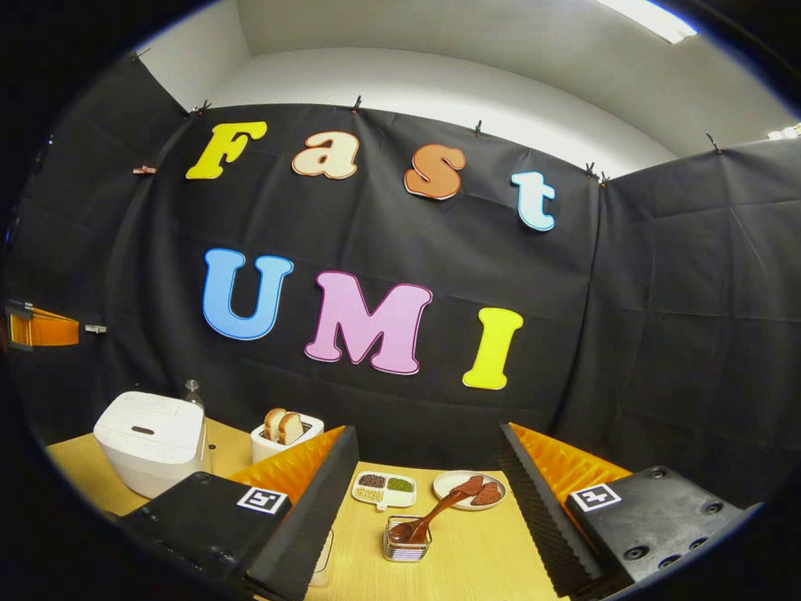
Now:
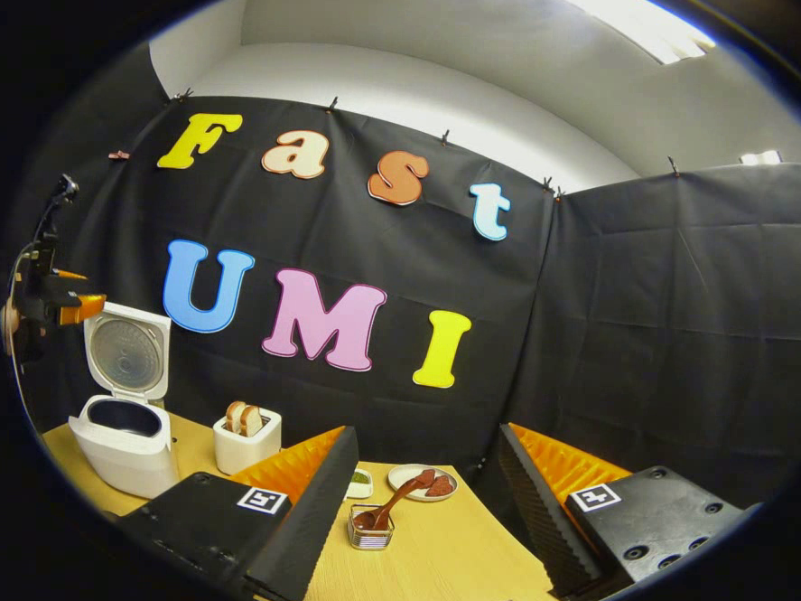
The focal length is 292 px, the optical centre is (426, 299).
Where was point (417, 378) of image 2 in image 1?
[467, 380]
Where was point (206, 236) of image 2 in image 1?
[242, 243]
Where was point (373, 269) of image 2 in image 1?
[416, 268]
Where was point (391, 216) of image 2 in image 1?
[431, 211]
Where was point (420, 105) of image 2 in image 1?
[447, 98]
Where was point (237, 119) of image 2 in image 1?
[261, 126]
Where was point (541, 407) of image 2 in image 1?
[599, 407]
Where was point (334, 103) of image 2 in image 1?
[358, 102]
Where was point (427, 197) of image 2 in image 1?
[467, 189]
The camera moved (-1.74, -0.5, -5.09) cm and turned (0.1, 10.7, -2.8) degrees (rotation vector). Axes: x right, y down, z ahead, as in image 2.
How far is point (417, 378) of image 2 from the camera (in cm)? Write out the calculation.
Match in image 1: (467, 380)
Lens distortion: too large to triangulate
Depth ≈ 99.6 cm
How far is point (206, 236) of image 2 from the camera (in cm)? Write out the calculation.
Match in image 1: (242, 243)
Lens distortion: too large to triangulate
Depth ≈ 71.8 cm
